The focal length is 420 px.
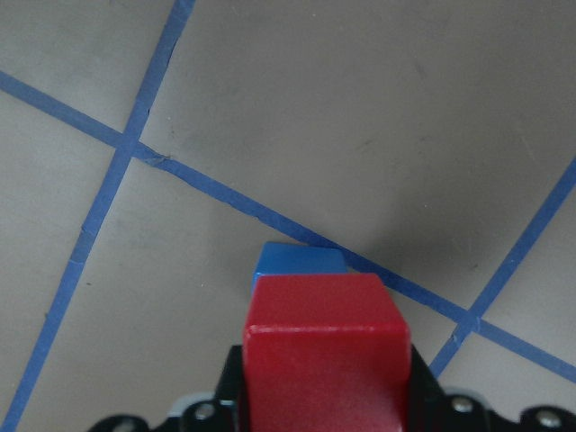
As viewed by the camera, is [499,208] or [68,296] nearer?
[499,208]

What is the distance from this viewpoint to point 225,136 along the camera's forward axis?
243mm

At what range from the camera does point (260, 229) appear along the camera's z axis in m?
0.256

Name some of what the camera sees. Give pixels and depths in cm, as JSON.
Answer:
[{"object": "red block", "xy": [326, 347], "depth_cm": 12.9}, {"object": "blue block", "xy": [297, 262], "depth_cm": 22.9}]

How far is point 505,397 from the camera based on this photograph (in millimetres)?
278

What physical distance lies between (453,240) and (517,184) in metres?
0.048

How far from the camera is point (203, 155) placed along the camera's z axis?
246mm

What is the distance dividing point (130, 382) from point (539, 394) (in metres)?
0.276

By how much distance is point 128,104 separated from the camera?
241 millimetres

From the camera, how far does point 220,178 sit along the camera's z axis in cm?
24.9

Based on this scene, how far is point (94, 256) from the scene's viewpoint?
0.869 feet

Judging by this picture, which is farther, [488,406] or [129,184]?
[129,184]

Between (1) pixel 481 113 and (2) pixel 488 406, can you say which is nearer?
(2) pixel 488 406

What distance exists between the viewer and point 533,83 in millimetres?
229

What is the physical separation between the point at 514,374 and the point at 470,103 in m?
0.179

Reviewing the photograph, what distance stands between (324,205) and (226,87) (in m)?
0.088

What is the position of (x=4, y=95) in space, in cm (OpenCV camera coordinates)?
(-16.6, -7.0, 24.2)

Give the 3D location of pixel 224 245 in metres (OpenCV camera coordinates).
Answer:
(-0.041, 0.018, 0.260)
